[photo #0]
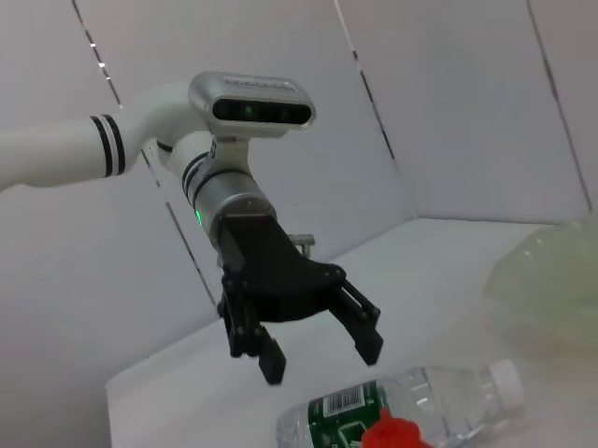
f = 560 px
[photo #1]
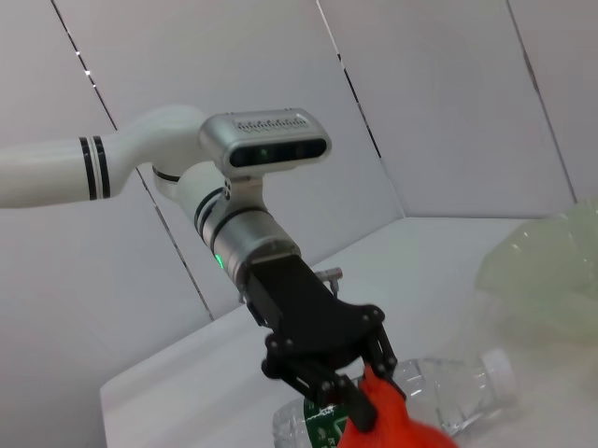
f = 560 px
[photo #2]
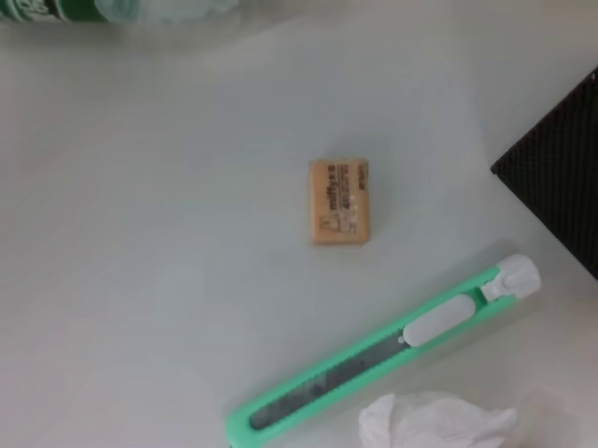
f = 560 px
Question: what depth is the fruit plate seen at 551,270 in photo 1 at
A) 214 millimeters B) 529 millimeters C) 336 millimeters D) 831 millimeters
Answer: B

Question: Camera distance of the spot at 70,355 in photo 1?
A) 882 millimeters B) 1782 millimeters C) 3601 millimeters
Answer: A

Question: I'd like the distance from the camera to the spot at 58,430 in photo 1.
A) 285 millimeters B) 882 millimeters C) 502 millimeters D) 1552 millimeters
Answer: B

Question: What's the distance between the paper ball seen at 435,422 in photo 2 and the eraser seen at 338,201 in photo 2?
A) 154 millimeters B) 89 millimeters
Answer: B

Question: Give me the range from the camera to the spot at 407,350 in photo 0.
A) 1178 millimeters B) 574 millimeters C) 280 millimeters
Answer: B

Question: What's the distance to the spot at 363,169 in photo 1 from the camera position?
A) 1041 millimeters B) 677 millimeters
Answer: A

